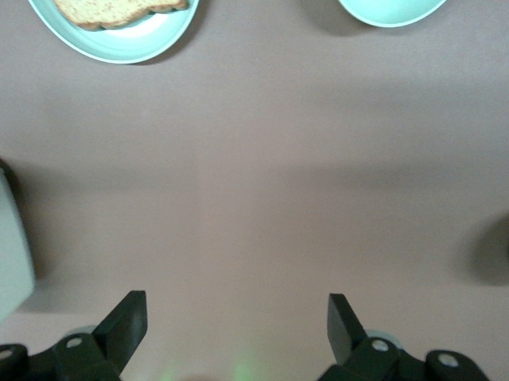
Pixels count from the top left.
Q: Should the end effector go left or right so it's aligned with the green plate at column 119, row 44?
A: Left
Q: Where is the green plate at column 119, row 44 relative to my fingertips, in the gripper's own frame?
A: 15.3 centimetres to the left, 22.1 centimetres up, 21.8 centimetres forward
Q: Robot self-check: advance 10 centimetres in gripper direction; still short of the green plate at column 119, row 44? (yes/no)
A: Yes
